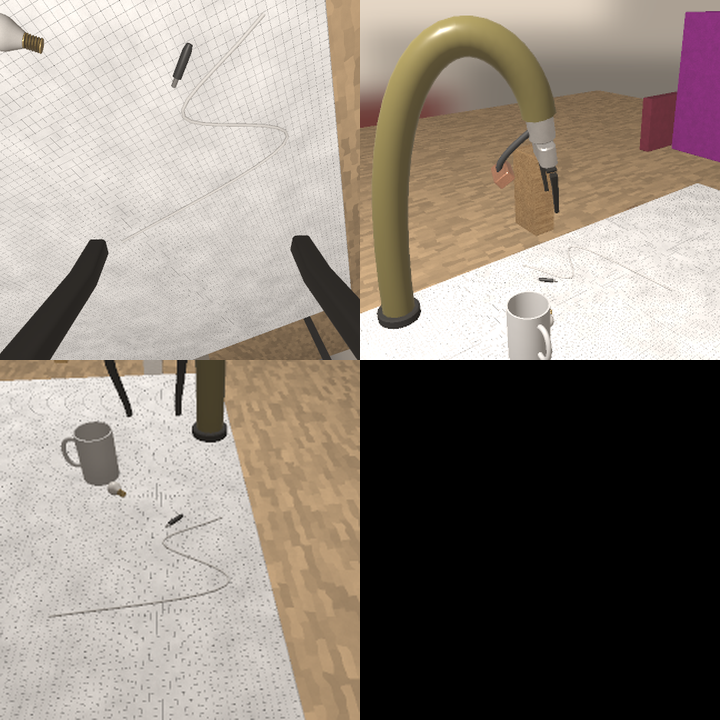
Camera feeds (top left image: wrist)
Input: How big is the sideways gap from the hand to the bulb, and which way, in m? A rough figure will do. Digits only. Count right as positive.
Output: -0.15
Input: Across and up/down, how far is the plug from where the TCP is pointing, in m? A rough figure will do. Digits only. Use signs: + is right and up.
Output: -0.01, 0.04
